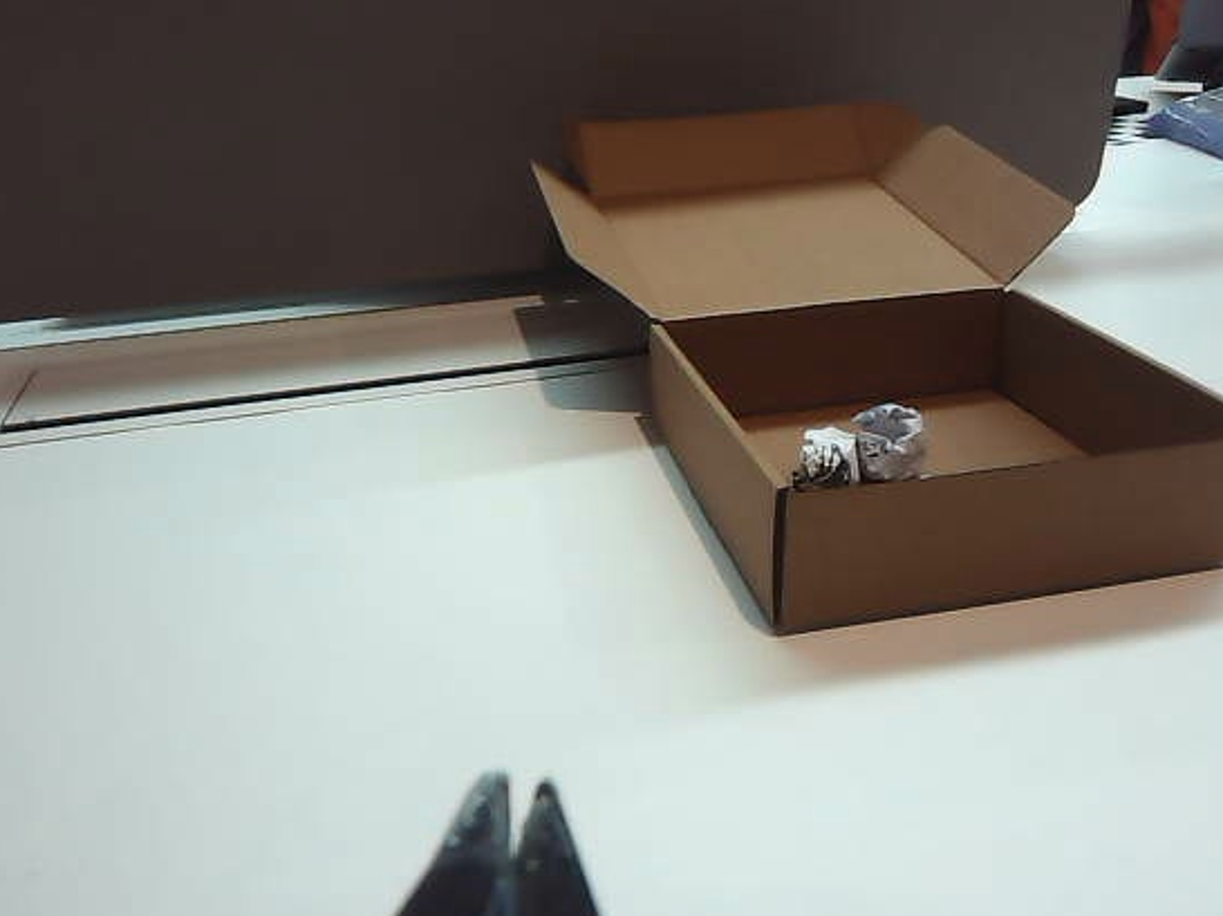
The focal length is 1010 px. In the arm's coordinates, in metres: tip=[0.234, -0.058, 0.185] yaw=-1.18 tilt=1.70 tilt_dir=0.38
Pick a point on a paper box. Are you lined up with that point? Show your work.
Paper box: at (957, 522)
Where the gripper would land if lowered straight down: below the image
Offset right in the image ≈ 0.129 m
Offset up in the image ≈ 0.263 m
Image right, in the arm's axes = (cos(yaw), sin(yaw)) = (cos(-1.18), sin(-1.18)) = (0.381, -0.925)
Image up, in the arm's axes = (-sin(yaw), cos(yaw)) = (0.925, 0.381)
Move = offset right * image right + offset up * image up = 0.129 * (0.381, -0.925) + 0.263 * (0.925, 0.381) = (0.292, -0.019) m
Target = tip + move = (0.234, -0.058) + (0.292, -0.019) = (0.526, -0.077) m
Distance to move = sqrt(0.292^2 + (-0.019)^2) = 0.293 m
Lined up (within 0.02 m)? 0.293 >= 0.02, so no
